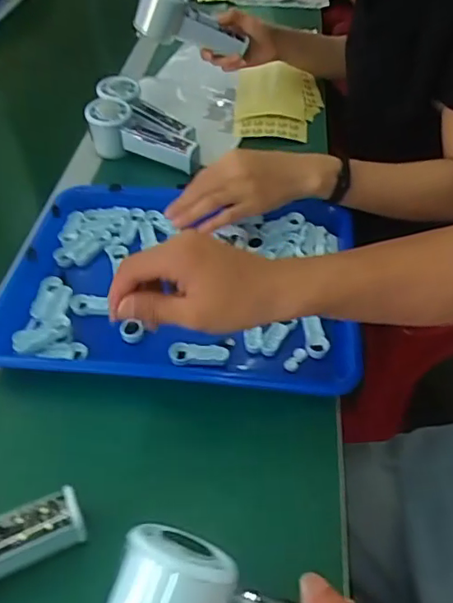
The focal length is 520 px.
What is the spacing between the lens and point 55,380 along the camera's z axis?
17.52 inches

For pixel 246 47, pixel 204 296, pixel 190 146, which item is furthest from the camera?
pixel 246 47

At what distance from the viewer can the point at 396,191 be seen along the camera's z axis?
530 mm

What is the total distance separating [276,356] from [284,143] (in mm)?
347

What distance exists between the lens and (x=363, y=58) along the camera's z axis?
61.4 cm

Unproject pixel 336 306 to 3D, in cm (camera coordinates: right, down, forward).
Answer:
(7.7, 0.4, 36.3)

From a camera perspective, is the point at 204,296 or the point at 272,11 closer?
the point at 204,296

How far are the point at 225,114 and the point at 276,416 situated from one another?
464 mm

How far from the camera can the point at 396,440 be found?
0.54 meters

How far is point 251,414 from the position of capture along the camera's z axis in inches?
18.38

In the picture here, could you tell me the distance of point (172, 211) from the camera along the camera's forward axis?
0.52 meters

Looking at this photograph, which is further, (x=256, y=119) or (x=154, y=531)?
(x=256, y=119)

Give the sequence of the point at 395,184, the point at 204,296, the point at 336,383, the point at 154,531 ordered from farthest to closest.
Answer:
the point at 395,184, the point at 336,383, the point at 204,296, the point at 154,531

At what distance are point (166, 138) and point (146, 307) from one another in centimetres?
36.6

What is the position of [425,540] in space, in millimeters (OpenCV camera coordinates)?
(167, 200, 441)

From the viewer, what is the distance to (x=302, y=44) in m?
0.74

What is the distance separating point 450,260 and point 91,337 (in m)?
0.31

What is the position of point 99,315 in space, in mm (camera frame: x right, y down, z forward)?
(-122, 13, 501)

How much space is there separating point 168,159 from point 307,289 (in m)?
0.36

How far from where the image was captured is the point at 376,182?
52.4 centimetres

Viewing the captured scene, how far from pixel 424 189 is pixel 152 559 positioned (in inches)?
17.27

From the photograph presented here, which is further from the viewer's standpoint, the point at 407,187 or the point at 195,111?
the point at 195,111

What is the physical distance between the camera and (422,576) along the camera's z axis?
1.393ft
